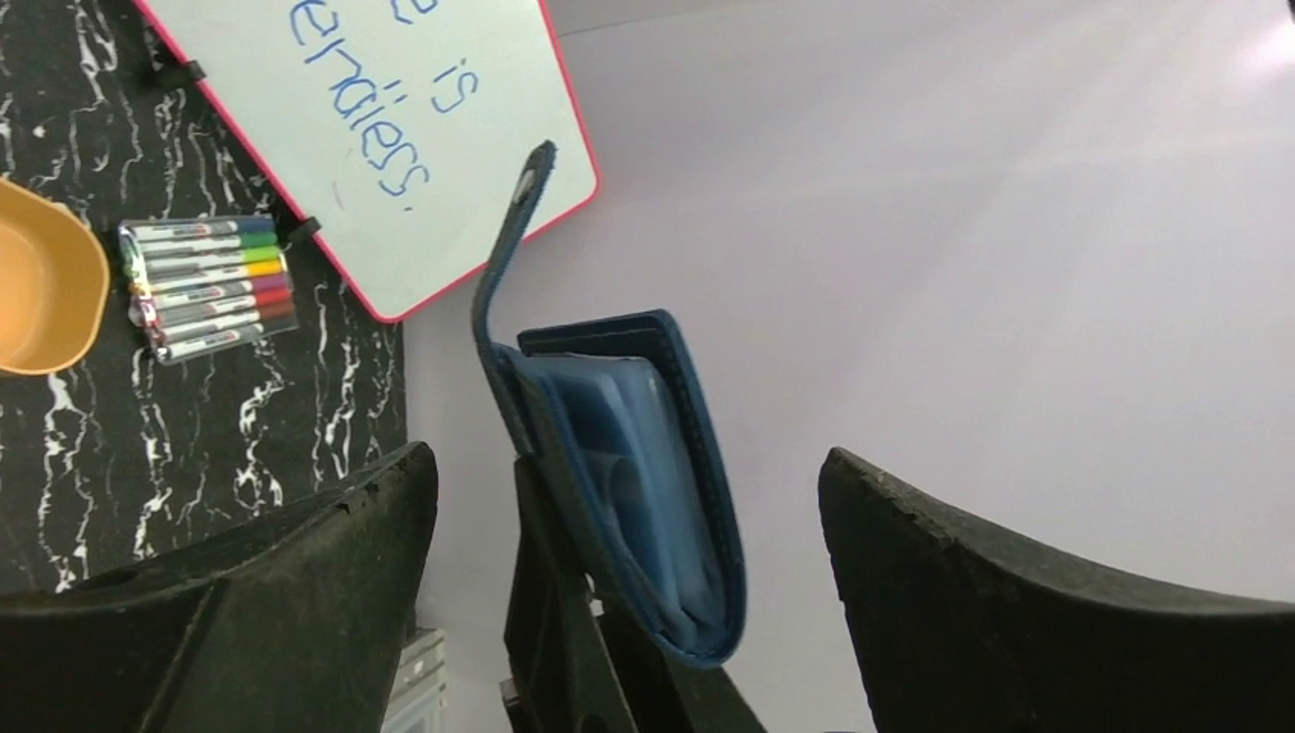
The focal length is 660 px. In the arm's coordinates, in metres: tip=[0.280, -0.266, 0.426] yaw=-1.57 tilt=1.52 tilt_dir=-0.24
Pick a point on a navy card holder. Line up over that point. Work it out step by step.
Navy card holder: pixel (596, 388)
Going straight down, the gripper lands at: (625, 451)
Offset right in the picture: about -0.020 m
Offset up in the picture: about 0.007 m
Picture right, in the arm's axes = (cos(yaw), sin(yaw)) = (cos(-1.57), sin(-1.57)) = (0.001, -1.000)
Picture up, in the arm's axes = (-sin(yaw), cos(yaw)) = (1.000, 0.001)
Move = offset right * picture right + offset up * picture up = -0.020 * (0.001, -1.000) + 0.007 * (1.000, 0.001) = (0.007, 0.020) m
Target = tip + move = (0.280, -0.266) + (0.007, 0.020) = (0.287, -0.246) m
Length of the move = sqrt(0.007^2 + 0.020^2) = 0.021 m
Lined up before the move (within 0.02 m)? 0.021 >= 0.02, so no
